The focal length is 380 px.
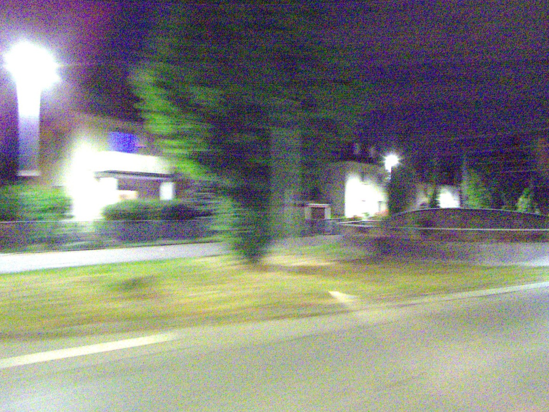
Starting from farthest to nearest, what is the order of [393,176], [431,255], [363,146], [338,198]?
[363,146]
[338,198]
[393,176]
[431,255]

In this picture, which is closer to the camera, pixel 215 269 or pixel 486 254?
pixel 215 269

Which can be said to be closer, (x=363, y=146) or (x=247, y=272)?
(x=247, y=272)

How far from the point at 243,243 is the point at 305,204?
2188 centimetres

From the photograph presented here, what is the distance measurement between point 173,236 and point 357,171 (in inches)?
1029

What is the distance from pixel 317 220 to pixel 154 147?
12.0m

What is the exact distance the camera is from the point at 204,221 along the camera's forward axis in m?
19.2

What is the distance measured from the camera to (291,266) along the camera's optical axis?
347 inches

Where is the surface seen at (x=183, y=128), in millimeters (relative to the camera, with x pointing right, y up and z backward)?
(-2230, 1817, -9218)

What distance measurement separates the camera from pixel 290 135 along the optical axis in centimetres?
750

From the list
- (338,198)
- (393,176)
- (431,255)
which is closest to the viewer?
(431,255)

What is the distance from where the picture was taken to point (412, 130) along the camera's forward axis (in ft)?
70.3

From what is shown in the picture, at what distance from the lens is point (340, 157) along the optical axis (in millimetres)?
37898

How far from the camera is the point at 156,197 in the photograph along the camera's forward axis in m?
17.5

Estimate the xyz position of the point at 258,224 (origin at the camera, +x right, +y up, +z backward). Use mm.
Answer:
(-404, -439, -9351)

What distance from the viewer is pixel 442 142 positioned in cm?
2530

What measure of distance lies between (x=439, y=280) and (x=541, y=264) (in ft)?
13.5

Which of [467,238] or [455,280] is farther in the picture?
[467,238]

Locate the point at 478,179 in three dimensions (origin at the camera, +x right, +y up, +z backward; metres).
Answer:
(18.36, 2.24, -36.43)

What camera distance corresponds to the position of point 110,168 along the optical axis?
1697cm

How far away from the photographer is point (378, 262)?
31.0 ft

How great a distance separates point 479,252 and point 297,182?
5333 mm

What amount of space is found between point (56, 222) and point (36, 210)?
1413mm
